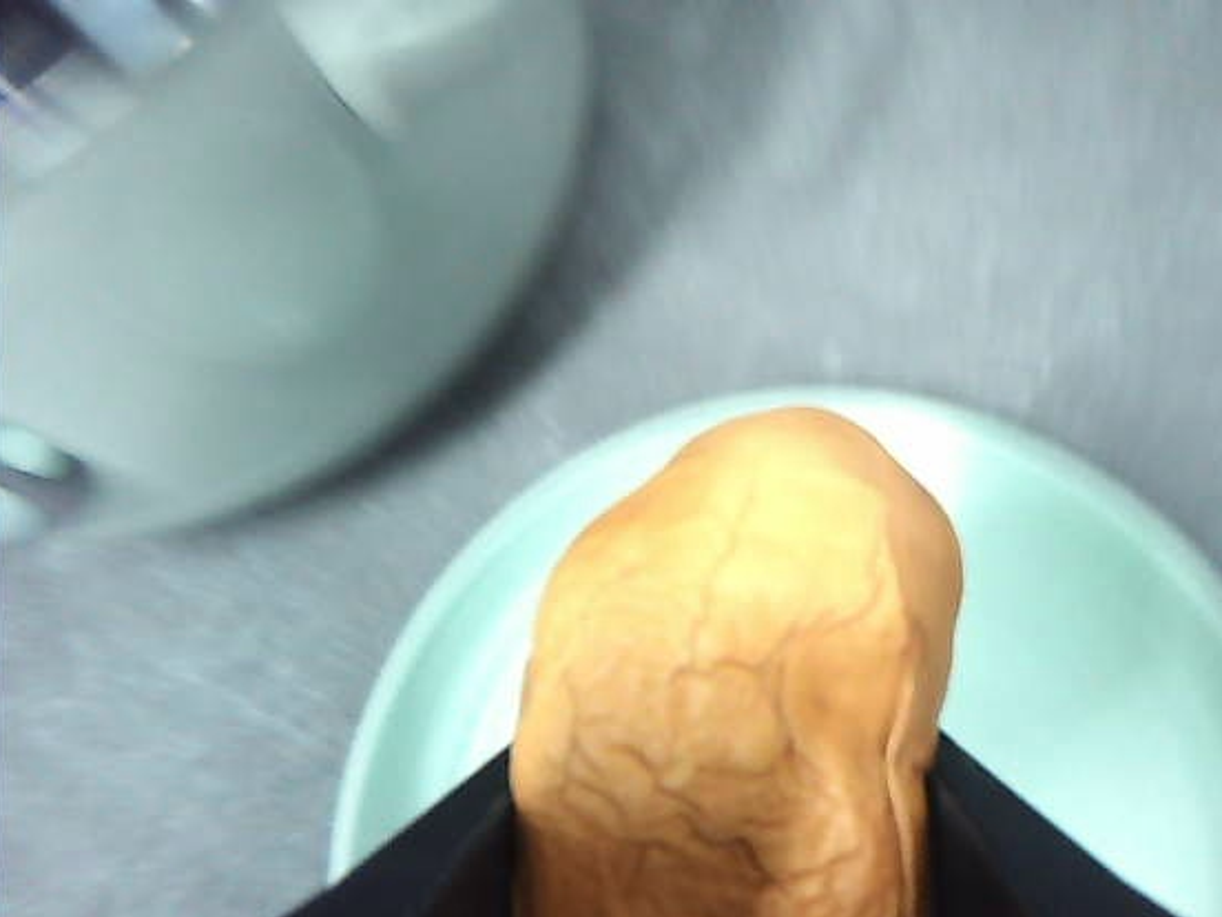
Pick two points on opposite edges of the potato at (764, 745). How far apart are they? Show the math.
Actual size: about 4.4 cm
Edge pixels: (520, 722), (928, 762)
Size in the image = sqrt((928 - 520)^2 + (762 - 722)^2) = 410 px
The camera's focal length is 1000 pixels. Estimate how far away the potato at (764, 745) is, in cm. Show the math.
Distance from the camera = focal length * actual size / size in the image = 1000 * 4.4 / 410 = 10.7 cm
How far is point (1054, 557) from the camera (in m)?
0.23
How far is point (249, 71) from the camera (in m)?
0.17
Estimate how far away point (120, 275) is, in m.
0.18
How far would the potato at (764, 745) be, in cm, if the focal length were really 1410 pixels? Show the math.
Distance from the camera = focal length * actual size / size in the image = 1410 * 4.4 / 410 = 15.1 cm
